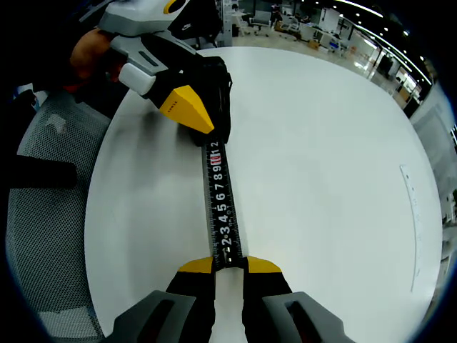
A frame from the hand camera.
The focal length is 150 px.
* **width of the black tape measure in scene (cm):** 2.3
